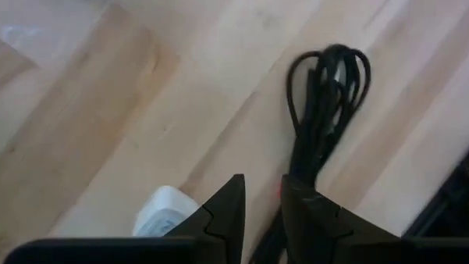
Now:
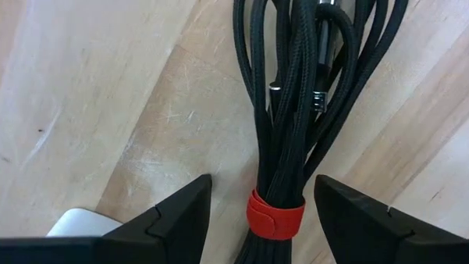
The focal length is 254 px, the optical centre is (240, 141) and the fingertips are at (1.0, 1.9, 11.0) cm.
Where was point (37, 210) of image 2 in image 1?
[147, 182]
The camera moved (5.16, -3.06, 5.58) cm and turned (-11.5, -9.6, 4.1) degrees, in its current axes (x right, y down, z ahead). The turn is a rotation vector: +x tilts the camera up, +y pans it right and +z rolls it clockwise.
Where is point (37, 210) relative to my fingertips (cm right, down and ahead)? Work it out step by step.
Same point in image 1: (147, 182)
Lens distortion: small
Without the rotation = (147, 182) rotated by (11.5, 9.6, -4.1) degrees = (195, 135)
Disparity in x = 195 - 37 = 158 px
Pixels from centre = 195 - 240 = -45 px
Depth = (focal length × move right - pixels from centre × move ahead) / disparity = (254 × 5.16 - (-45) × 5.58) / 158 = (1310.64 - (-251.1)) / 158 = 1561.74 / 158 = 9.9 cm
Right of the camera ≈ -8.1 cm
Down from the camera ≈ 2.7 cm
Offset = (right, down, depth) - fingertips = (-8.1, 2.7, 9.9) - (1.0, 1.9, 11.0) = (-9.1, 0.8, -1.1) cm
Would closing now pinch that exact spot? no
